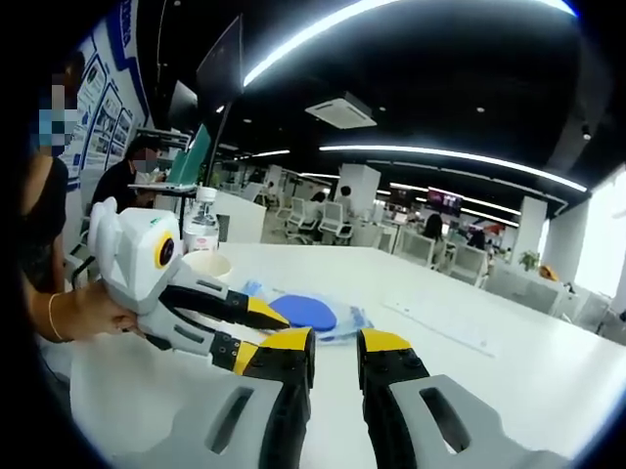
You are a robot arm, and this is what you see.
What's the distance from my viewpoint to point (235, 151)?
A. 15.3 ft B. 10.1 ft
A. 15.3 ft
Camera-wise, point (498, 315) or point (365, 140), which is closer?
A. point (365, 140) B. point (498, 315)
B. point (498, 315)
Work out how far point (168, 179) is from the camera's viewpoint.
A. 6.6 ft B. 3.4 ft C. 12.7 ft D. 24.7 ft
B. 3.4 ft
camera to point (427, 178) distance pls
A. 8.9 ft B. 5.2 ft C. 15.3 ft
C. 15.3 ft
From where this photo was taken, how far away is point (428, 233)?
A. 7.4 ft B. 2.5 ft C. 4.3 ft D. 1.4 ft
A. 7.4 ft
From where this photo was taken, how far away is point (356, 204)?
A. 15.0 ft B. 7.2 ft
A. 15.0 ft
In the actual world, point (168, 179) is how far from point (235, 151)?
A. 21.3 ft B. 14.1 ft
B. 14.1 ft
